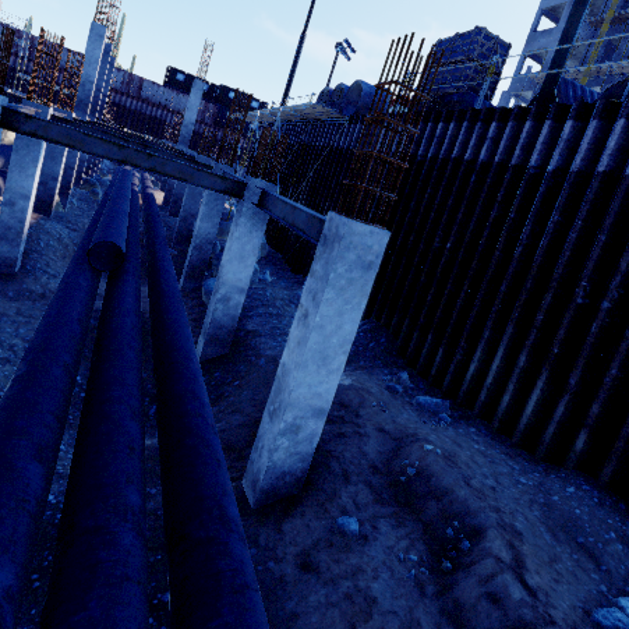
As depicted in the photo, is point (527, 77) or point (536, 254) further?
point (527, 77)

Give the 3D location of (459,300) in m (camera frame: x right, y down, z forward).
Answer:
(3.16, -0.33, 9.45)

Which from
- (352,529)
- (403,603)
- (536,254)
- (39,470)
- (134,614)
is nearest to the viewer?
(134,614)

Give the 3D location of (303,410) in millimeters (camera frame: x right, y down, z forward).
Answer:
(-117, 1194, 5847)

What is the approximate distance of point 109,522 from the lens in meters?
3.89

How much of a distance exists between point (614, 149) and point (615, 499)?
17.4ft

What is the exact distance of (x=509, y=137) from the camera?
29.0 feet

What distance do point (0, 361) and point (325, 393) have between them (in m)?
6.77

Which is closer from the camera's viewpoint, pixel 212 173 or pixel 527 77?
pixel 212 173

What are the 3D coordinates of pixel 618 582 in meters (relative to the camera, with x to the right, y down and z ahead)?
(3.43, 2.98, 5.07)

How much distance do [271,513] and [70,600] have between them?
2965 millimetres

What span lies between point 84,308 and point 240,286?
10.9 feet

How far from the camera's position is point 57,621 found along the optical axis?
322cm

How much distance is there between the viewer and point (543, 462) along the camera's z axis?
7.11 meters

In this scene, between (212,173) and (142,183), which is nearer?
(212,173)

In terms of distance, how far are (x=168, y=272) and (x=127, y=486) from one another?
7404 millimetres

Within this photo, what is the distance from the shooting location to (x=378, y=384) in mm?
9319

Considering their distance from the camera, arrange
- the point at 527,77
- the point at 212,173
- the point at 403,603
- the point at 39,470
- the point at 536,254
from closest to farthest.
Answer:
1. the point at 39,470
2. the point at 403,603
3. the point at 536,254
4. the point at 212,173
5. the point at 527,77

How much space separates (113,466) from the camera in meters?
4.48

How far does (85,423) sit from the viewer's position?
5.20m

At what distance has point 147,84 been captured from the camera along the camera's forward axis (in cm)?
4783

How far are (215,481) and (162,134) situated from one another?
50676 mm

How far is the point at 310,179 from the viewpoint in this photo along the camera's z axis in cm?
1855
